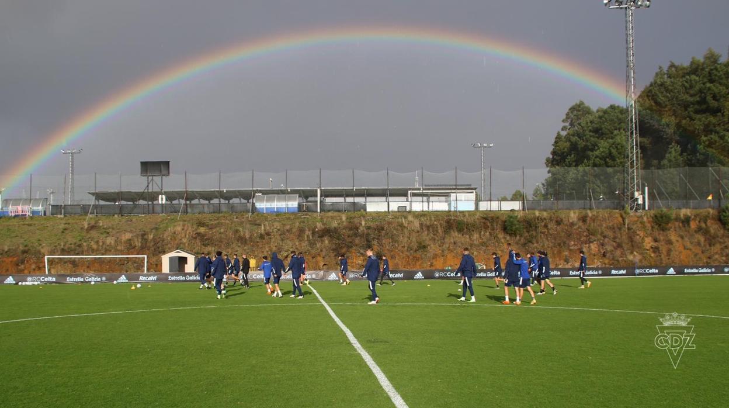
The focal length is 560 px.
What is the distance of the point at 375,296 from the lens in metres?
19.9

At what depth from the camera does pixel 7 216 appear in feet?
197

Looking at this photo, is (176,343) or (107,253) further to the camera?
(107,253)

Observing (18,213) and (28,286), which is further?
(18,213)

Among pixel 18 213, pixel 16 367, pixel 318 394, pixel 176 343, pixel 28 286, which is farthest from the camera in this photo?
pixel 18 213

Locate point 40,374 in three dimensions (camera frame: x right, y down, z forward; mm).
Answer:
(-5167, 2716, 8953)

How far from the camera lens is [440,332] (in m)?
13.1

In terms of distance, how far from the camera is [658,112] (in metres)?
73.5

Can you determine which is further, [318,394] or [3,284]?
[3,284]

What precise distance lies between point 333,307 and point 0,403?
1211 cm

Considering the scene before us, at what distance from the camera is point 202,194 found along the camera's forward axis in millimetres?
63062

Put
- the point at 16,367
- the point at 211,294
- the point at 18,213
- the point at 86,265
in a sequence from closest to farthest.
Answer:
the point at 16,367
the point at 211,294
the point at 86,265
the point at 18,213

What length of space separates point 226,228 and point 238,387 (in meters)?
48.4

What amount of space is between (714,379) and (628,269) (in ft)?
117

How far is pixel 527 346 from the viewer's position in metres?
11.2

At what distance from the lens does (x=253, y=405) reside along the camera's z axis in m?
7.18

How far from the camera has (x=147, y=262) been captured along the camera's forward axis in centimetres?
4934

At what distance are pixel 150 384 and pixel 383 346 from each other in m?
4.60

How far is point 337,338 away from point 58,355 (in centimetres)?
545

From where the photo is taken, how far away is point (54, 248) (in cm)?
5100

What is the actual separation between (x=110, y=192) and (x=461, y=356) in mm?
59044

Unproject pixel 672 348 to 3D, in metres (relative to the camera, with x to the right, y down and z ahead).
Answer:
(6.06, 2.85, 11.05)

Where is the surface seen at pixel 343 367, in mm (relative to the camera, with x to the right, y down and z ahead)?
(-344, 2714, 9297)
